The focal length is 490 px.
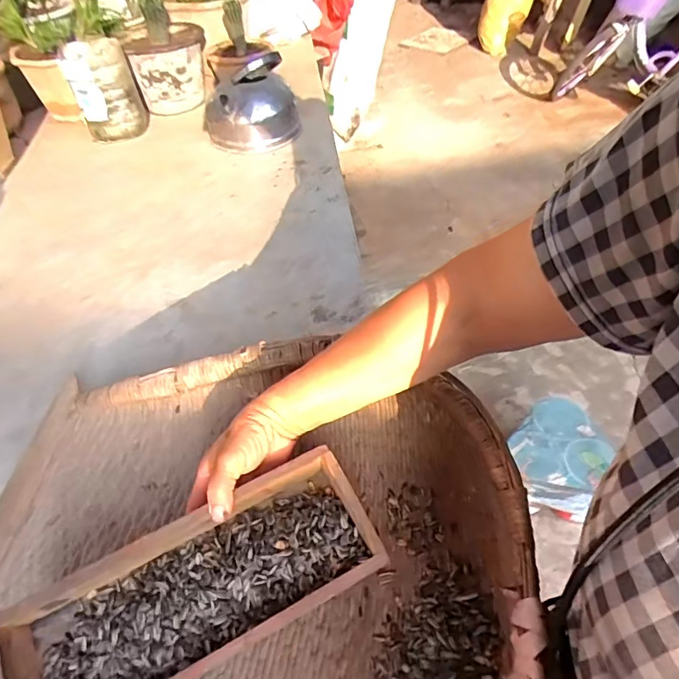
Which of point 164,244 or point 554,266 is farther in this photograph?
point 164,244

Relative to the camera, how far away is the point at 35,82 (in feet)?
3.833

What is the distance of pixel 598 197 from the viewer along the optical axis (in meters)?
0.237

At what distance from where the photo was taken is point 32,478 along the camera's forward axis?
1.876 feet

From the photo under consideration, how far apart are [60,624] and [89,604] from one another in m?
0.027

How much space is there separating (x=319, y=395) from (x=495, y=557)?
0.758 feet

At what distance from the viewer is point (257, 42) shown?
144.4cm

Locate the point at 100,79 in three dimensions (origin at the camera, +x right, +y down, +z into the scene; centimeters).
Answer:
(-51.8, -56.3, 106.8)

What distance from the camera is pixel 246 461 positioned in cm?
43.8

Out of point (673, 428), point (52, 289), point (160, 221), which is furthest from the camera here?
point (160, 221)

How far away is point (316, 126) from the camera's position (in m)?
1.224

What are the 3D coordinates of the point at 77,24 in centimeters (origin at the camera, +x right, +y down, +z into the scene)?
(-60.6, -73.0, 114.2)

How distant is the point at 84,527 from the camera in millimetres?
539

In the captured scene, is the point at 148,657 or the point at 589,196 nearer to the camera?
the point at 589,196

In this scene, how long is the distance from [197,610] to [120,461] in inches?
8.91

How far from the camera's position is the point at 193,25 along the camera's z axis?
120.4 cm

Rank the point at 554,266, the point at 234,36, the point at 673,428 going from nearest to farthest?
the point at 673,428 → the point at 554,266 → the point at 234,36

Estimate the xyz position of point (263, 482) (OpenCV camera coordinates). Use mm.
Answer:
(-68, 129, 443)

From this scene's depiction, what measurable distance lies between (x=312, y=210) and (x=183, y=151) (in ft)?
1.141

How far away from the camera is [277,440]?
1.535 ft

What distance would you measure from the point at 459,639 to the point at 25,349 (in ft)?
2.288

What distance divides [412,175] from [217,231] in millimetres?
1763
